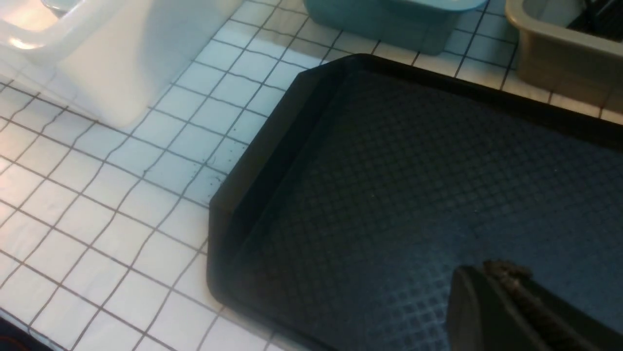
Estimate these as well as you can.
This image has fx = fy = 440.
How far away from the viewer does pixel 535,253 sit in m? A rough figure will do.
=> 0.37m
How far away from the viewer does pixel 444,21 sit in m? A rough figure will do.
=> 0.43m
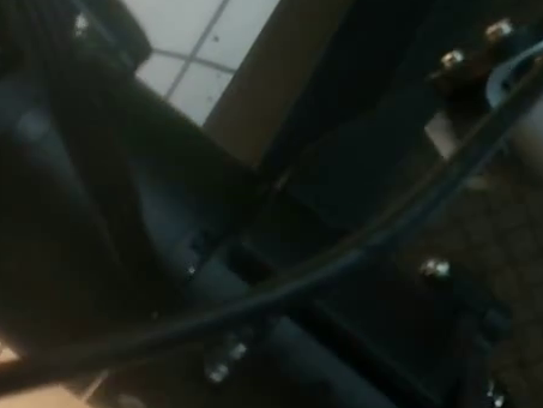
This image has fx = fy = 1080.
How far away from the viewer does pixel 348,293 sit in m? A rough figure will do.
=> 0.19m
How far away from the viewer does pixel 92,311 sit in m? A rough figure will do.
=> 0.19m
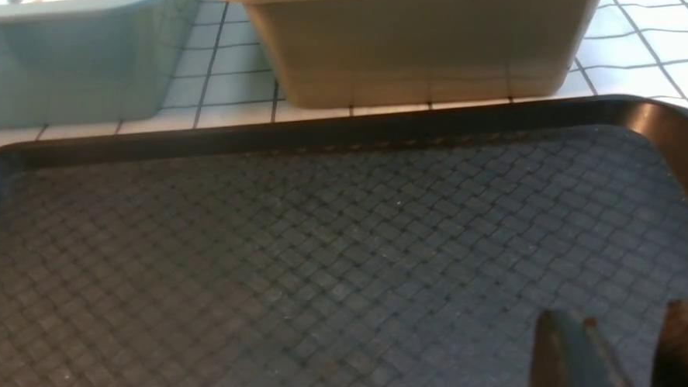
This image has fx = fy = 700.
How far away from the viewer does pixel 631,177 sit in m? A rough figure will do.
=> 0.35m
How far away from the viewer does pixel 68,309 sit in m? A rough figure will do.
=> 0.32m
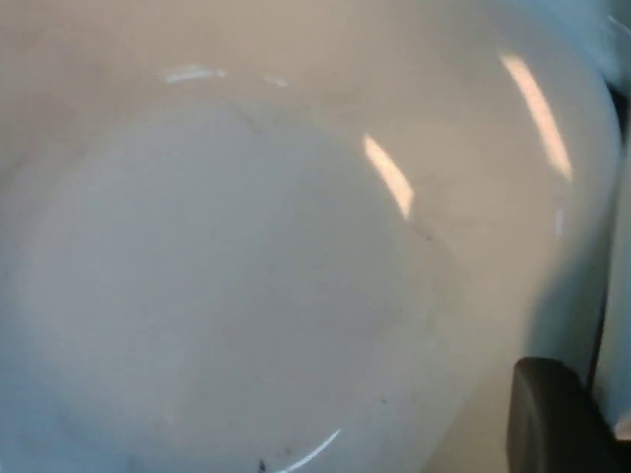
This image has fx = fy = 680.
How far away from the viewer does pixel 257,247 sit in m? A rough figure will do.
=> 0.15m
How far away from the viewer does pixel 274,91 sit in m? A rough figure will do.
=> 0.14m
